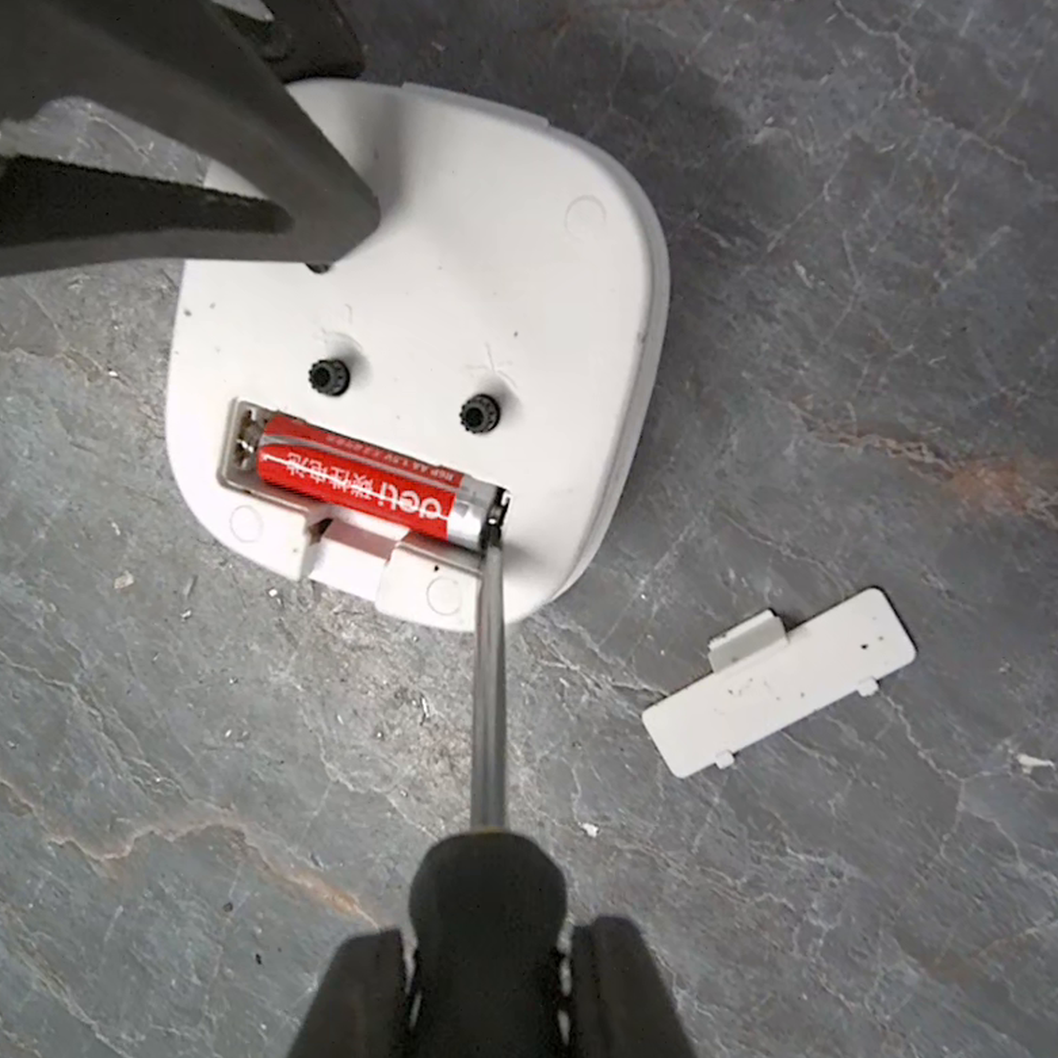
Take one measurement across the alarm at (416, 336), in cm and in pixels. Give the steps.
Physical span ≈ 9.0 cm
Endpoints: (342, 591), (486, 101)
Span in the image = √((486 - 342)² + (591 - 101)²) = 511 px
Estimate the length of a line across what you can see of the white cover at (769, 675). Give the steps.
Physical span ≈ 5.8 cm
Endpoints: (649, 735), (896, 612)
Span in the image = √((896 - 649)² + (735 - 612)²) = 276 px
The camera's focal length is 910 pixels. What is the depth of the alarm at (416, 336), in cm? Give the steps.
Depth = focal length × physical span / span in the image = 910 × 9.0 / 511 = 16.0 cm
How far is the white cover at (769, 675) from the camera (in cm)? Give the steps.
Depth = focal length × physical span / span in the image = 910 × 5.8 / 276 = 19.1 cm
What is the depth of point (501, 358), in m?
0.165
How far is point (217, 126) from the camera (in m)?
0.130
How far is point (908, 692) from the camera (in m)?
0.192
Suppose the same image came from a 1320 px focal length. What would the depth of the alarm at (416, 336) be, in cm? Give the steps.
Depth = focal length × physical span / span in the image = 1320 × 9.0 / 511 = 23.2 cm
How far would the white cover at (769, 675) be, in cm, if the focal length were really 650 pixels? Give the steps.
Depth = focal length × physical span / span in the image = 650 × 5.8 / 276 = 13.7 cm
